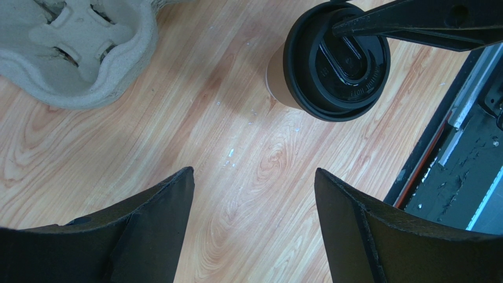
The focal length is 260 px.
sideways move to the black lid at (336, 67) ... right 6 cm
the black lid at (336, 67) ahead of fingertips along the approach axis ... 7 cm
